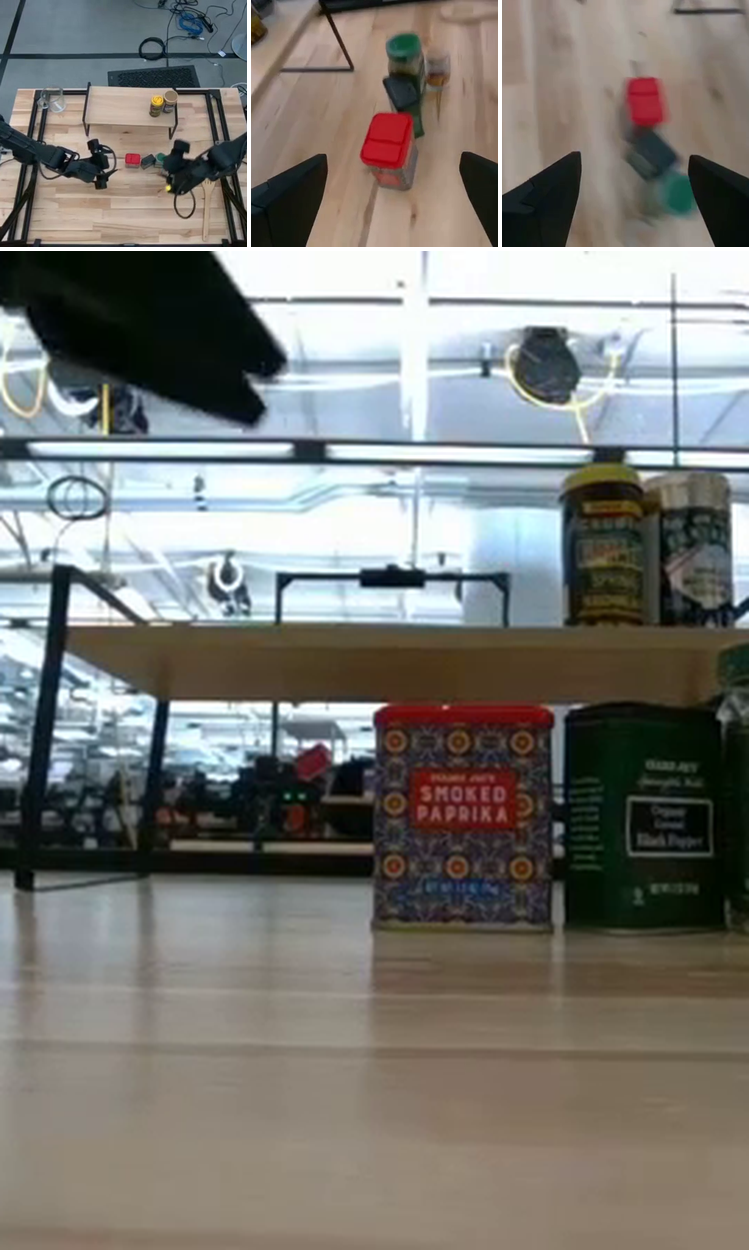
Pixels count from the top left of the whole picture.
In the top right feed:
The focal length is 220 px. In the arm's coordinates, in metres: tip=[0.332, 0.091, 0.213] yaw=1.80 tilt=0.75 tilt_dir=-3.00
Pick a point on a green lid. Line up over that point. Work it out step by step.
Green lid: pixel (677, 194)
Going straight down, the gripper lands at: (611, 197)
Gap right in the image ≈ 0.060 m
Gap up in the image ≈ -0.005 m
Image right, in the arm's axes = (cos(yaw), sin(yaw)) = (cos(1.80), sin(1.80)) = (-0.227, 0.974)
Image up, in the arm's axes = (-sin(yaw), cos(yaw)) = (-0.974, -0.227)
Move = gap right * image right + gap up * image up = 0.060 * (-0.227, 0.974) + (-0.005) * (-0.974, -0.227) = (-0.009, 0.060) m
New position = tip + move = (0.332, 0.091) + (-0.009, 0.060) = (0.323, 0.151) m
Length of the move = sqrt((-0.009)^2 + 0.060^2) = 0.061 m
Lined up before moving (within 0.02 m)? 0.061 >= 0.02, so no
